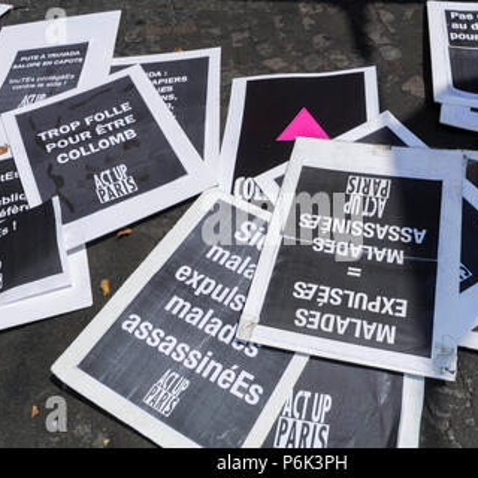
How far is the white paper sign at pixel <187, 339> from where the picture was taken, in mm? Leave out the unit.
1407
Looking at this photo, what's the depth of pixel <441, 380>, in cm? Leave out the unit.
134.9
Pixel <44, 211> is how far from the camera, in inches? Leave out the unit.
61.4
